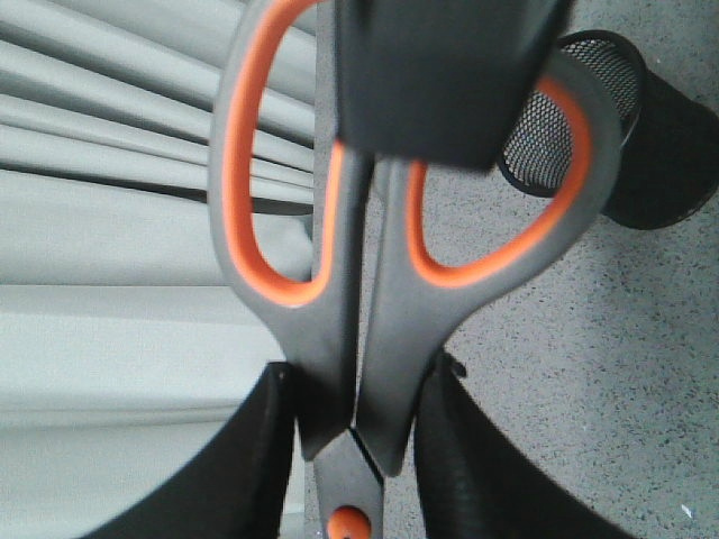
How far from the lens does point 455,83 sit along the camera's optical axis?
0.230ft

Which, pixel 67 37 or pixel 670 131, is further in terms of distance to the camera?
pixel 67 37

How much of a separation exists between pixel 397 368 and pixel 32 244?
0.51m

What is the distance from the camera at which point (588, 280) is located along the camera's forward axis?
36.6cm

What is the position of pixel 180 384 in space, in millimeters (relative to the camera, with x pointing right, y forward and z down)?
(-174, 538, 133)

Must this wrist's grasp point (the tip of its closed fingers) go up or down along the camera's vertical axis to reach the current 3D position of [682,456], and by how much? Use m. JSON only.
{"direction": "down", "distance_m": 0.079}

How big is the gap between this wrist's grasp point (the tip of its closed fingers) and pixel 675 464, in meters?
0.26

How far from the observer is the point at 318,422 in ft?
0.38

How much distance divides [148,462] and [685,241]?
0.46 meters

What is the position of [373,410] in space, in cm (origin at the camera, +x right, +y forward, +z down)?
(0.3, 11.7, 3.4)

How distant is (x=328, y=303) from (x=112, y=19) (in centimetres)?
65.1

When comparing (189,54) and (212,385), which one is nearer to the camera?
(212,385)

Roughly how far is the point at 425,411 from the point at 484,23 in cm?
6.6

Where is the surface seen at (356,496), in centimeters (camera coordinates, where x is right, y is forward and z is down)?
(-0.1, 12.6, 5.6)

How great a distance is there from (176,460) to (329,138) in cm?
40.5

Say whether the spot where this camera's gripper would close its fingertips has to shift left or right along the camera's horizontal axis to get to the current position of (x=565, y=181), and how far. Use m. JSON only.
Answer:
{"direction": "right", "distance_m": 0.038}

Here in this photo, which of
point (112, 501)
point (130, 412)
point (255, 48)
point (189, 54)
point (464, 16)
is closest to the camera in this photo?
point (464, 16)

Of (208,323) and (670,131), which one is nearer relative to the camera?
(670,131)

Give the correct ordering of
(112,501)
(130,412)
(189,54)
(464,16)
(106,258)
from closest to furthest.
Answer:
(464,16)
(112,501)
(130,412)
(106,258)
(189,54)

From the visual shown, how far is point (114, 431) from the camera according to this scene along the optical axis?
501 mm

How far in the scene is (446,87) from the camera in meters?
0.07

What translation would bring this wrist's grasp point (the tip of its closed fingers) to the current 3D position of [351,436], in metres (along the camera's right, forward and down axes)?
(-0.002, 0.003, 0.008)

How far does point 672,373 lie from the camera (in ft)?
1.02

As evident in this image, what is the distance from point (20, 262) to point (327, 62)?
44.5 cm

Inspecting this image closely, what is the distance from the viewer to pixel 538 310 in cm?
39.2

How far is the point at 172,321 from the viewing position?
0.53 metres

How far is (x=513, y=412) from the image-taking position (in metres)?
0.39
